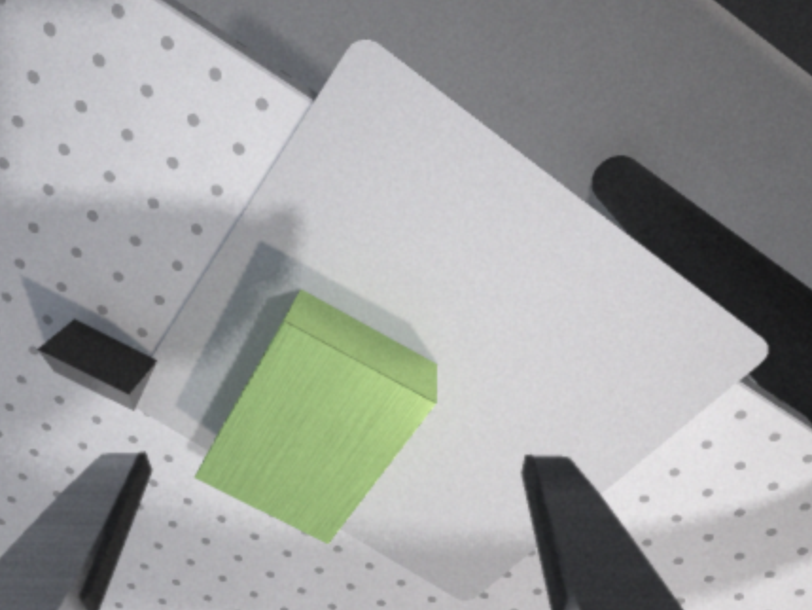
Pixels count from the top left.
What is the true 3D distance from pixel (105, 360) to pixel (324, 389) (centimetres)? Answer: 16
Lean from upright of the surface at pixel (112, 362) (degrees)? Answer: 0
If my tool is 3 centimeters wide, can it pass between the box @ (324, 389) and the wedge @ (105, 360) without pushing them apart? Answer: yes
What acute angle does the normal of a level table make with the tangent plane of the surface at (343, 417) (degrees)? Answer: 90
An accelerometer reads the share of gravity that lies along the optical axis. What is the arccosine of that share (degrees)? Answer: 26
